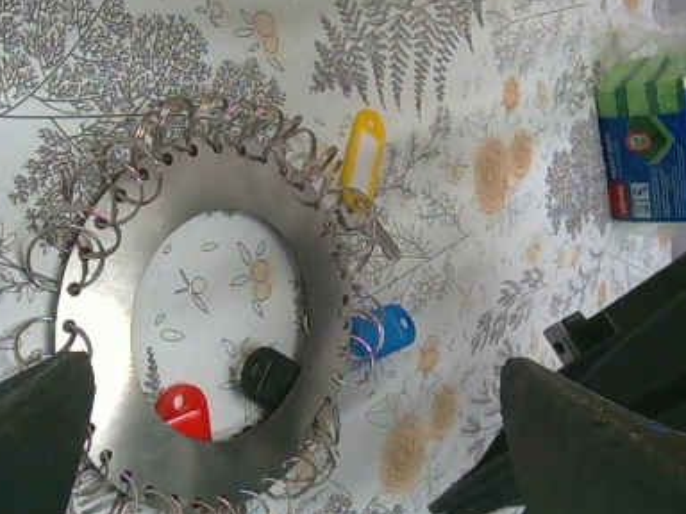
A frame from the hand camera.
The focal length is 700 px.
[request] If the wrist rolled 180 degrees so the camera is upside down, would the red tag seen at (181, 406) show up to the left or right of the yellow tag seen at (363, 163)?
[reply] right
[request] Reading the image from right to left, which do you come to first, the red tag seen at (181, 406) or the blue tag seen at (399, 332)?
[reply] the blue tag
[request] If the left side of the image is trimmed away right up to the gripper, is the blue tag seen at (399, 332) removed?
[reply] no
